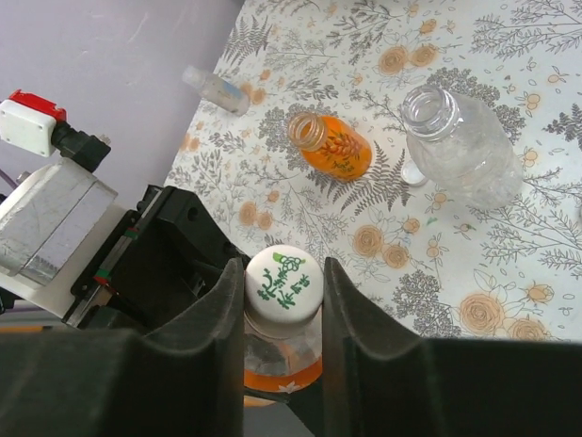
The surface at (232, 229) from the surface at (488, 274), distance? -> Close to 15.1 in.
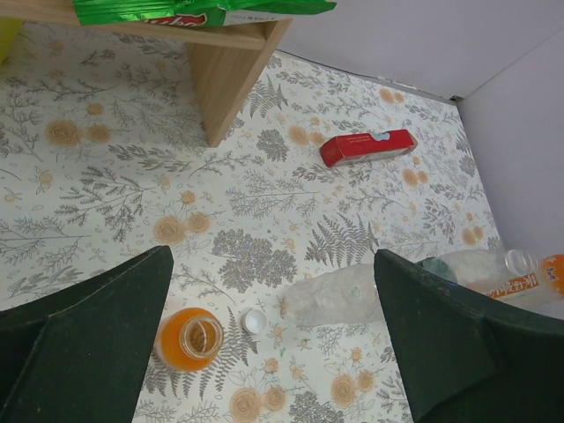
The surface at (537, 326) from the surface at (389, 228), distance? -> Close to 23.0 in.
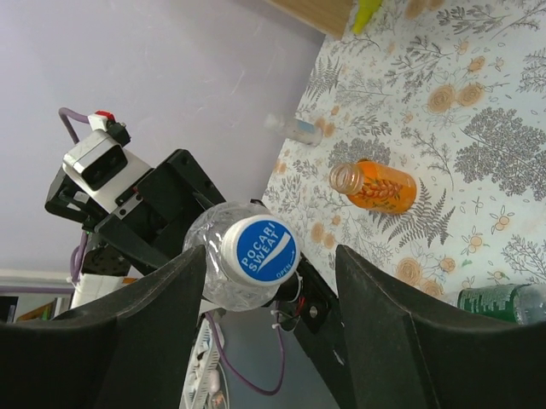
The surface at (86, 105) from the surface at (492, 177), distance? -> Close to 27.4 in.
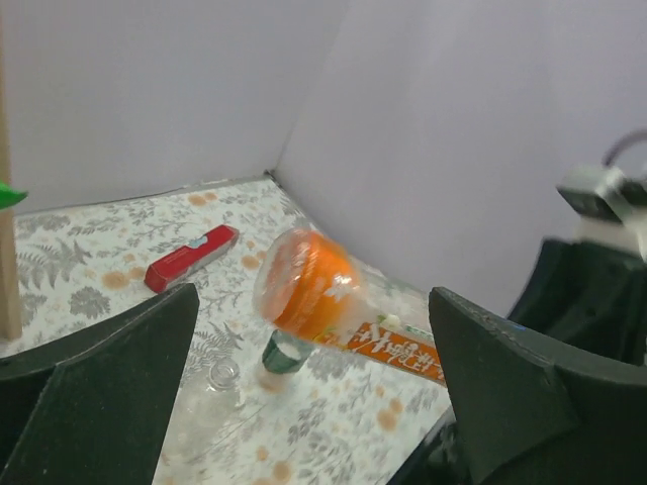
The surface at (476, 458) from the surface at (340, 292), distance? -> Close to 4.6 in.
